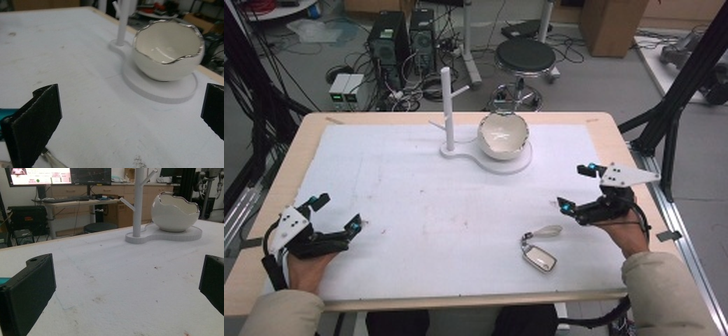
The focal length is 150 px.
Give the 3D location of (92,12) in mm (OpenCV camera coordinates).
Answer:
(-89, -318, 674)

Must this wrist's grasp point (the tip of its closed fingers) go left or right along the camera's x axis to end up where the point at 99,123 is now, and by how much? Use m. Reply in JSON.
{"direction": "left", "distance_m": 0.030}

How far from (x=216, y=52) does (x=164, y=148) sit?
2.20 meters

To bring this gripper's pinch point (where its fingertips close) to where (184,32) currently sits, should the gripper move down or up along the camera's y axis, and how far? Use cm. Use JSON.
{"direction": "up", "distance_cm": 10.8}

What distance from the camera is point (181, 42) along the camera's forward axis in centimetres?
30.8

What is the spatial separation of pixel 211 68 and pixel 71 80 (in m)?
1.87

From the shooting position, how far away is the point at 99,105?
264 millimetres

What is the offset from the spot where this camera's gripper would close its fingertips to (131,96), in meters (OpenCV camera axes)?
(0.027, 0.017, 0.177)

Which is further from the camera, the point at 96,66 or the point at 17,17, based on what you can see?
the point at 17,17

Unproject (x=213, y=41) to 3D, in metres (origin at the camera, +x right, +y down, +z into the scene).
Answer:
(1.013, -0.422, 1.486)

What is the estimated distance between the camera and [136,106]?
0.27 meters

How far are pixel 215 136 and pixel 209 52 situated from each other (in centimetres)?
166.1

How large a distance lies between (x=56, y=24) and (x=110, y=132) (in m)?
0.44

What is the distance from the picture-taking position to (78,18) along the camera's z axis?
0.59m

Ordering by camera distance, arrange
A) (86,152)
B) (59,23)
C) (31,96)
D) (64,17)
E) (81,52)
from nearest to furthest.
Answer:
(86,152) → (31,96) → (81,52) → (59,23) → (64,17)

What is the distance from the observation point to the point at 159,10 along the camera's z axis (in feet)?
8.86

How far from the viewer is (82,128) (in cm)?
22.5

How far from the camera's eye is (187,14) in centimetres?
234.0

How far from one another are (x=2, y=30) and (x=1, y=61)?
0.18 m

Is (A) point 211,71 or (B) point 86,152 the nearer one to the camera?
(B) point 86,152

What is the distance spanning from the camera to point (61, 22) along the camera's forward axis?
0.54 meters

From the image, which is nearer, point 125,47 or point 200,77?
point 200,77

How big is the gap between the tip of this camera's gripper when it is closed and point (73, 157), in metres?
0.13

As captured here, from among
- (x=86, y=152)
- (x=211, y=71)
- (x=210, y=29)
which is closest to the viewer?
(x=86, y=152)

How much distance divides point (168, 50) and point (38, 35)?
36.2cm

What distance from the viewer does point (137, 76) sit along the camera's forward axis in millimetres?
317

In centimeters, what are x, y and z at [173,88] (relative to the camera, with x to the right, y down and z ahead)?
(12.1, 0.9, 29.8)
